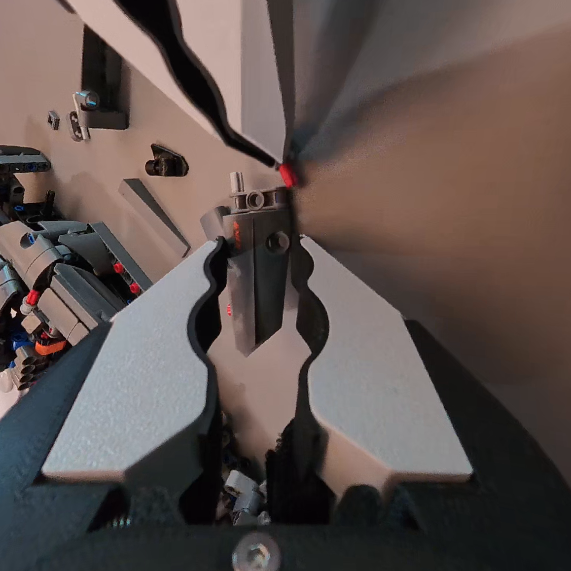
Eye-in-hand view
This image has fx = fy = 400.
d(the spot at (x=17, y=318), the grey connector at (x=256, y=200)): 15 cm.
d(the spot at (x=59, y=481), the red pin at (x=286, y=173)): 12 cm.
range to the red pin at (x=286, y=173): 14 cm.
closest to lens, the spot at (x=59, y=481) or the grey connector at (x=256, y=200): The spot at (x=59, y=481).
